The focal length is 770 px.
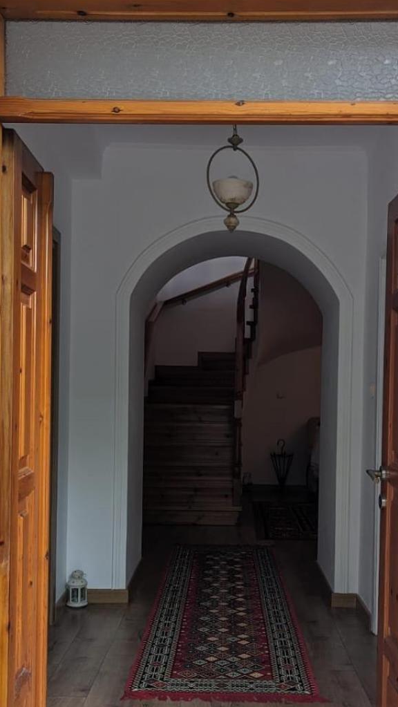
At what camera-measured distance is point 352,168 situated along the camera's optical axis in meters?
5.27

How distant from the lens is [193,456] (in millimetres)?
8809

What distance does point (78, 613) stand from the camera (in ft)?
16.2

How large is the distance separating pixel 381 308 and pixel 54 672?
9.05 ft

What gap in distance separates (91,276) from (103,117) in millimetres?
3318

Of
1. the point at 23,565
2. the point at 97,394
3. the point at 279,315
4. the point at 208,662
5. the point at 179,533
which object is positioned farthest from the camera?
the point at 279,315

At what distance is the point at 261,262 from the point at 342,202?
5047mm

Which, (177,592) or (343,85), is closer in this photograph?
(343,85)

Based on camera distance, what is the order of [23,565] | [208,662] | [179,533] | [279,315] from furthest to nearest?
[279,315] → [179,533] → [208,662] → [23,565]

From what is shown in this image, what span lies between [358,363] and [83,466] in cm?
198

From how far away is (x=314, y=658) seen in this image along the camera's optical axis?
4.10 meters

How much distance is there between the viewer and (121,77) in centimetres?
198

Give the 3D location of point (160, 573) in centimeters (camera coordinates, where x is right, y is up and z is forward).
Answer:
(-30, -175, 602)

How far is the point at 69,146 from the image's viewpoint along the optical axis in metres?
4.70

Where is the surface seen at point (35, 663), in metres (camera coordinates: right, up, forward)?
(-0.52, -0.99, 2.41)

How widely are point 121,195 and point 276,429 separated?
6514 millimetres

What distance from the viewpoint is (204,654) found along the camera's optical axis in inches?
165

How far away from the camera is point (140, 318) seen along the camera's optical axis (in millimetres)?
5941

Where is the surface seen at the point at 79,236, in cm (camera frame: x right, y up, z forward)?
(-80, 79, 529)

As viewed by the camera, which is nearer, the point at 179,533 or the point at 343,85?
the point at 343,85

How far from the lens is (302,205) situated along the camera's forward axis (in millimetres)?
5242

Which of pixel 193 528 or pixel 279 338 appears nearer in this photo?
pixel 193 528

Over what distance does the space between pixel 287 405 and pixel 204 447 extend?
2655 millimetres
